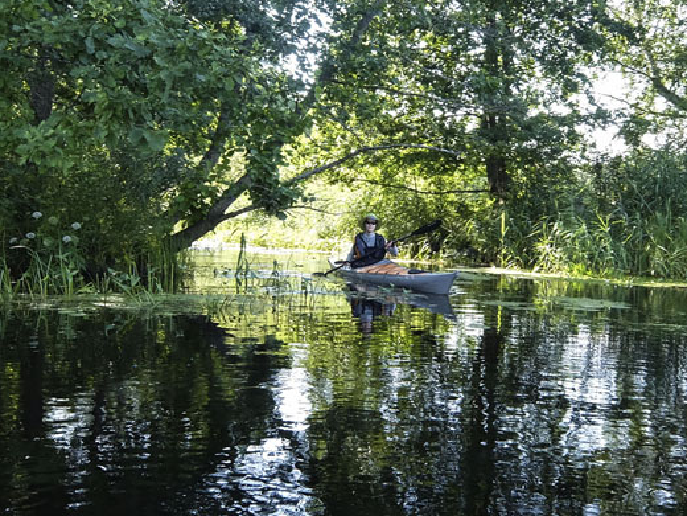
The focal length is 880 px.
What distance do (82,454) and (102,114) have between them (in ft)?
18.1

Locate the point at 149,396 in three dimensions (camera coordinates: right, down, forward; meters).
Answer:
(-1.14, 0.82, 5.30)

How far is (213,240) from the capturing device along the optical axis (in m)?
34.4

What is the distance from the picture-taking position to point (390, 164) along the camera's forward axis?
2318 cm

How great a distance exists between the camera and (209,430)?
14.8 feet

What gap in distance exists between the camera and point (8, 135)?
30.5ft

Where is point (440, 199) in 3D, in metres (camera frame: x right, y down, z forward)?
(2.69, -1.63, 24.12)

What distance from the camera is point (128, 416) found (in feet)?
15.8

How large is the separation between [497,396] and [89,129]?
5.55 m

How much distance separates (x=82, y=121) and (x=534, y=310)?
19.0ft

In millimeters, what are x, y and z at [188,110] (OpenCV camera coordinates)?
(-1714, -1635, 9863)

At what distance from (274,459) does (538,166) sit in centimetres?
1789

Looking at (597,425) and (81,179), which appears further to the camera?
(81,179)

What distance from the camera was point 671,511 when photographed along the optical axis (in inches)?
134

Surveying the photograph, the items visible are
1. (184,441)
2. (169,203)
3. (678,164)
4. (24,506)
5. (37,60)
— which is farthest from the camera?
(678,164)

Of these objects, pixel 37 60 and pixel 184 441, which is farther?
pixel 37 60

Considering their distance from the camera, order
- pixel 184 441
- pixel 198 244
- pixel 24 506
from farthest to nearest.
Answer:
pixel 198 244 > pixel 184 441 > pixel 24 506

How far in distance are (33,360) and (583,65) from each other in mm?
18516

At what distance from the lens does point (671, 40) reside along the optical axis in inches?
910

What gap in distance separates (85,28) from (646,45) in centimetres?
1812

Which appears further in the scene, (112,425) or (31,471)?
(112,425)

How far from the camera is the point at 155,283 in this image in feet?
38.7

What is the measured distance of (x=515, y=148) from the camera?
19.9 m
